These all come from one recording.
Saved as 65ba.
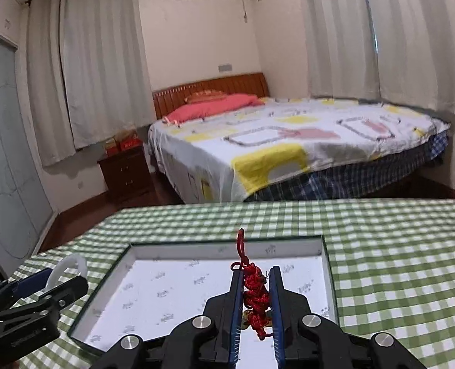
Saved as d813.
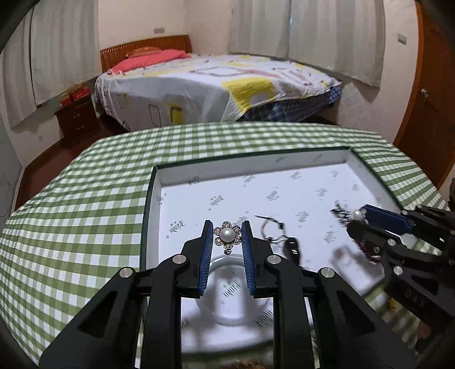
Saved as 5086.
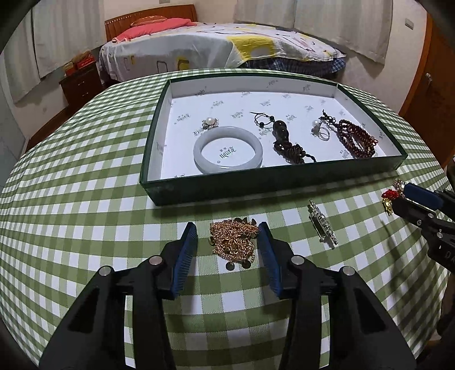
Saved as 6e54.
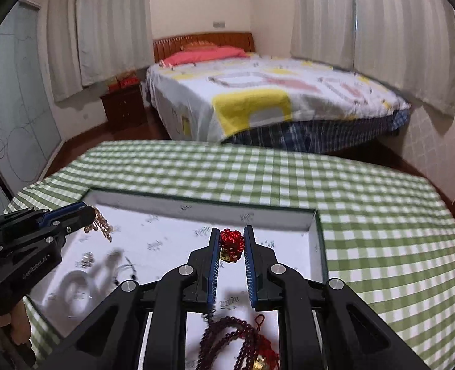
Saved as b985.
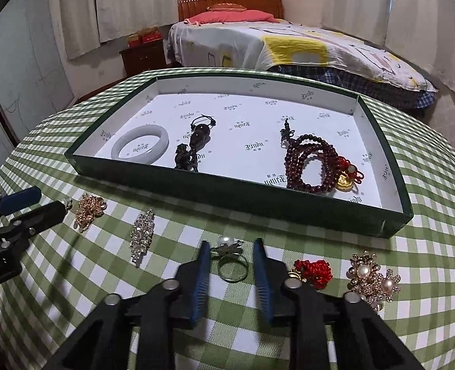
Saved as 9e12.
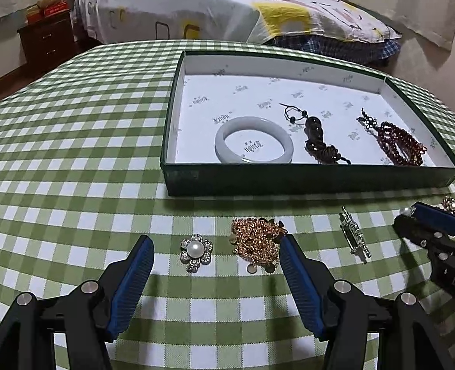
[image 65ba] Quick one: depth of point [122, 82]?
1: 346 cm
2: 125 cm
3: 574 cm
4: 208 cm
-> 4: 208 cm
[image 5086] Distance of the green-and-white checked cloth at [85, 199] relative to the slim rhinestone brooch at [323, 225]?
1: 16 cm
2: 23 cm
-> 2: 23 cm
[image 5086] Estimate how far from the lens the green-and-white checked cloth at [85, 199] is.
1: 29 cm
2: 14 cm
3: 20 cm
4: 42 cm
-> 2: 14 cm
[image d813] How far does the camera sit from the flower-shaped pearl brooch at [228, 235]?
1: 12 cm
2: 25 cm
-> 1: 12 cm
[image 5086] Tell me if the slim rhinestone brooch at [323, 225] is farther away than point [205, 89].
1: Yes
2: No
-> 2: No
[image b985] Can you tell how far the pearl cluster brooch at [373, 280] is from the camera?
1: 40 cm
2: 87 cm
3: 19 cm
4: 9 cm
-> 4: 9 cm
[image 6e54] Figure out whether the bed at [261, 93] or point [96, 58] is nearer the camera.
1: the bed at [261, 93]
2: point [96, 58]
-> 1: the bed at [261, 93]
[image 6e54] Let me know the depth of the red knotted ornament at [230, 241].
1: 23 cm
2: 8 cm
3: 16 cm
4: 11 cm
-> 4: 11 cm
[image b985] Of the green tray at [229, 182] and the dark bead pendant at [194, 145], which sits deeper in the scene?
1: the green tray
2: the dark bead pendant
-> 2: the dark bead pendant
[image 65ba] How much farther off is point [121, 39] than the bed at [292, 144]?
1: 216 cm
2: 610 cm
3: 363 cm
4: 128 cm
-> 4: 128 cm
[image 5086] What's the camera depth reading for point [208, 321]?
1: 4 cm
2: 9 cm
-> 2: 9 cm
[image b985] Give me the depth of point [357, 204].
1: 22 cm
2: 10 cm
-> 2: 10 cm
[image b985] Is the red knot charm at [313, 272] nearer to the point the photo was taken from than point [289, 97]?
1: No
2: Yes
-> 2: Yes
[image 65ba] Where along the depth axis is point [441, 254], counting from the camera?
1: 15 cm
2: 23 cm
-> 2: 23 cm
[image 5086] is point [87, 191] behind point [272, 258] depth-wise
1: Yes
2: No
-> 1: Yes
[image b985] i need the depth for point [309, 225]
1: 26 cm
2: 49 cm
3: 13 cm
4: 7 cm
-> 3: 13 cm
